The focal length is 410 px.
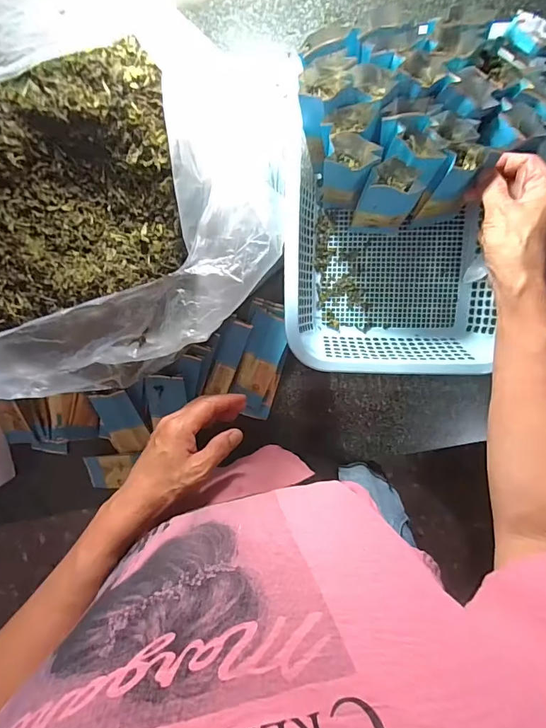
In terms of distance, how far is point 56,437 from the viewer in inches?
22.22

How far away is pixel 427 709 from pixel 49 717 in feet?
0.569

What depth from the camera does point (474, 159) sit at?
0.393m

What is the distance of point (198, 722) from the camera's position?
0.183m

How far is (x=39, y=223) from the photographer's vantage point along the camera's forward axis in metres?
0.411

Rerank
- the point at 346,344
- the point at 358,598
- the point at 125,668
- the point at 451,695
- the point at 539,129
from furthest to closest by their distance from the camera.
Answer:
the point at 346,344
the point at 539,129
the point at 358,598
the point at 125,668
the point at 451,695

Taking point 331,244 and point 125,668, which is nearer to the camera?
point 125,668

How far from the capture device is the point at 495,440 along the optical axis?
1.205 ft

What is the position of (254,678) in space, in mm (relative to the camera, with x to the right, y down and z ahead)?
(-9, 151, 196)

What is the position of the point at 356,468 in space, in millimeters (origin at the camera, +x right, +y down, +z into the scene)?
(111, 138, 543)

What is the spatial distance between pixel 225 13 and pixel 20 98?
0.279 meters

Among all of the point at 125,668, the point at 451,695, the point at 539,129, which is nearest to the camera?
the point at 451,695

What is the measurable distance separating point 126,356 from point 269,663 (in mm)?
296

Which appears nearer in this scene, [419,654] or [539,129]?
[419,654]

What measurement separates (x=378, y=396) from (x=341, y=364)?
0.388ft

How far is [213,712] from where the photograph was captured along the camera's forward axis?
18.6cm

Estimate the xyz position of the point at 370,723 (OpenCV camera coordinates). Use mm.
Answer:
(41, 151, 173)

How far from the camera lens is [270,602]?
0.756ft

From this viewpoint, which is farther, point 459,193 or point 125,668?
point 459,193

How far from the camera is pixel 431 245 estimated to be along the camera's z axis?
51.8cm

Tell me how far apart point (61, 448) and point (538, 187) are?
2.136ft

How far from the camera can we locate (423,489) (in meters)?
1.349

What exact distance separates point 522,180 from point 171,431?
0.399 meters
